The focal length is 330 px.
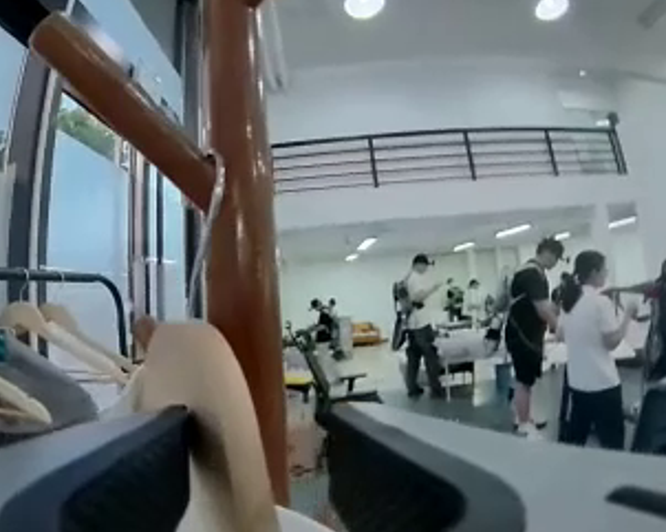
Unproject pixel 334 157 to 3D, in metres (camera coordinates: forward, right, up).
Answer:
(4.875, 0.047, 1.619)

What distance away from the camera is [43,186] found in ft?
2.663

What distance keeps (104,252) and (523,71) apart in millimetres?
6742

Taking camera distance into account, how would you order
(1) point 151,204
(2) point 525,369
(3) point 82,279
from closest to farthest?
1. (3) point 82,279
2. (1) point 151,204
3. (2) point 525,369

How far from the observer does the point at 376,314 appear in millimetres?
5204

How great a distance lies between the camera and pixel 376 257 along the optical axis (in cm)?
530.2

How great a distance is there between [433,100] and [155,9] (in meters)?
4.320

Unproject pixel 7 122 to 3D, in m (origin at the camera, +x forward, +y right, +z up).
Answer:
(0.725, -1.071, 0.486)

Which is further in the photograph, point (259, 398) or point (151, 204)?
point (151, 204)

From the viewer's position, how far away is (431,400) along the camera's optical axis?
4.174 meters

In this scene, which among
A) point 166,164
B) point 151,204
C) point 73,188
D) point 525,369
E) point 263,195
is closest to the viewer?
point 166,164

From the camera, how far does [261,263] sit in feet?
0.430

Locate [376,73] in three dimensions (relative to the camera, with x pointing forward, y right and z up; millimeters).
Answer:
(5023, 798, 3106)

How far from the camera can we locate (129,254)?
1.495 metres

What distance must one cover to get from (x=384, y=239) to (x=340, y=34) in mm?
3202

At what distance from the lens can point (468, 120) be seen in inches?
198.42

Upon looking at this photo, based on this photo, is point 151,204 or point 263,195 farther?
point 151,204

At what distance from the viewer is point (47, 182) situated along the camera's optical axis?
85.4cm

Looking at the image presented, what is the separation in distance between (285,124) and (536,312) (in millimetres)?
4143

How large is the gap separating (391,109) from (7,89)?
5.095m

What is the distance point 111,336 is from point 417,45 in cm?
558.5

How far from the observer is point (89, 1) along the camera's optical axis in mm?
1083

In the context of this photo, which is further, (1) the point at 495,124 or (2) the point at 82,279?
(1) the point at 495,124
